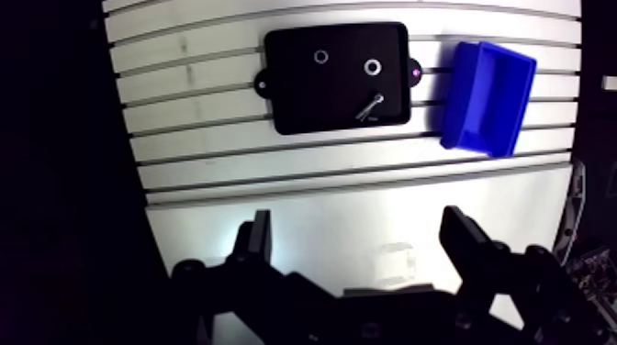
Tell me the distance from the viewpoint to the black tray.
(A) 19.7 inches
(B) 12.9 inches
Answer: A
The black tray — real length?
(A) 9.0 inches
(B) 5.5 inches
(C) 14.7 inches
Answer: A
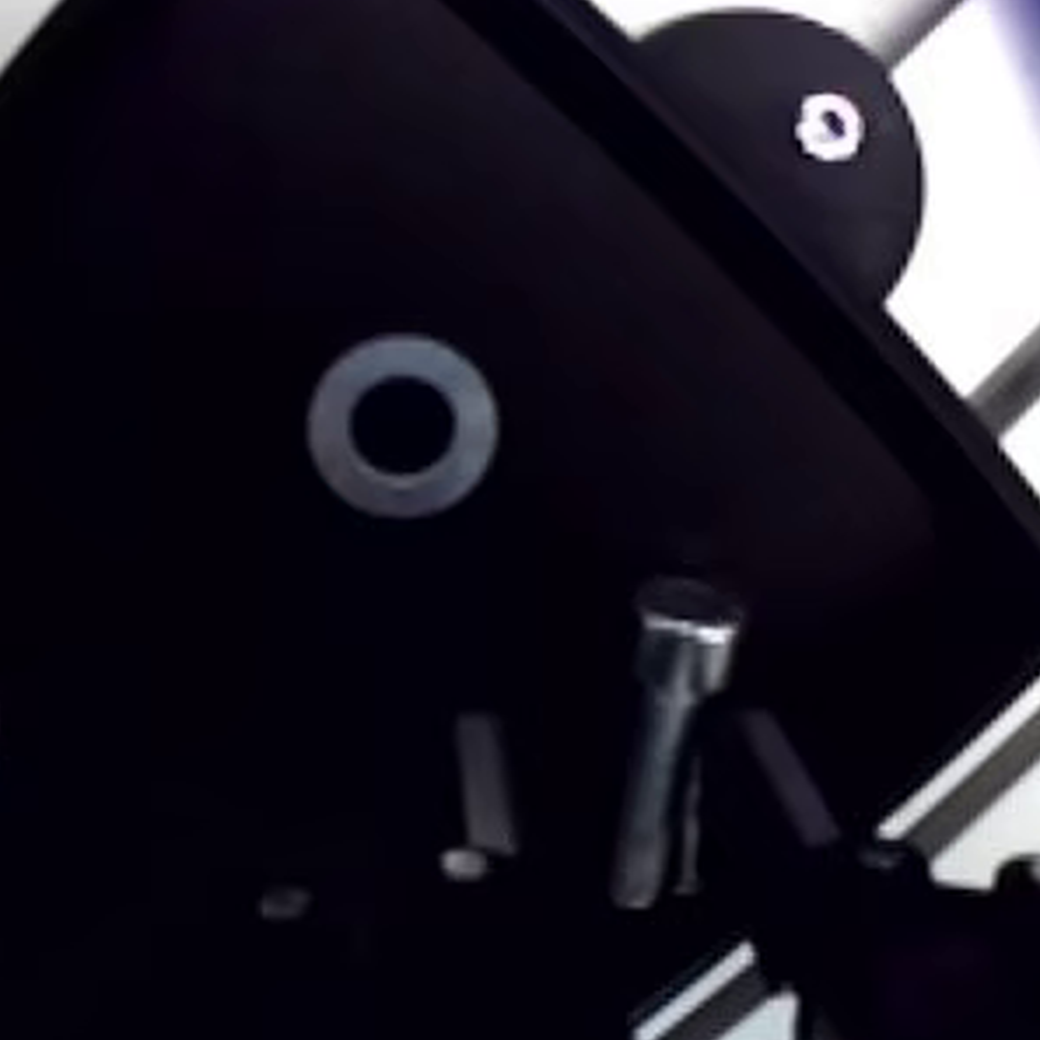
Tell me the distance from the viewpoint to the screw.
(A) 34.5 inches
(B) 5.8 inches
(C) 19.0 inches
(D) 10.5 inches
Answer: B
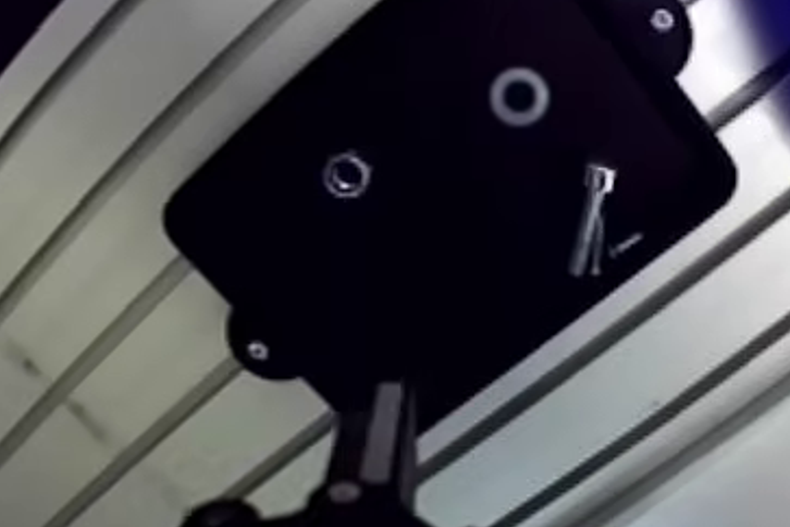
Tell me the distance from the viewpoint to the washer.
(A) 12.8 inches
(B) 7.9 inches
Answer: A
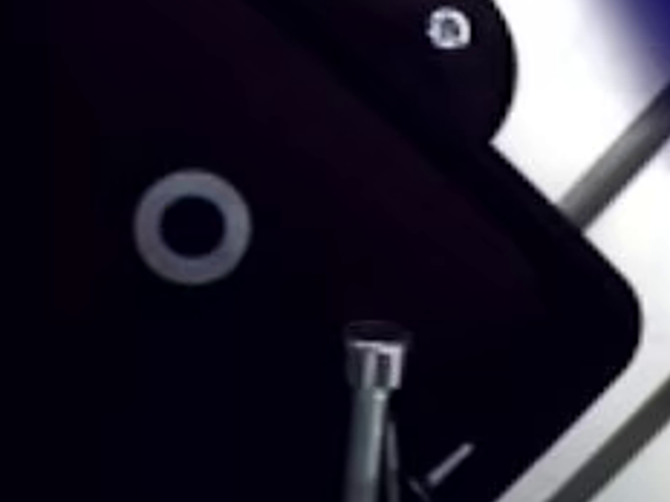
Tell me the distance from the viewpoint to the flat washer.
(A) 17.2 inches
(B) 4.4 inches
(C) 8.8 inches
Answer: C
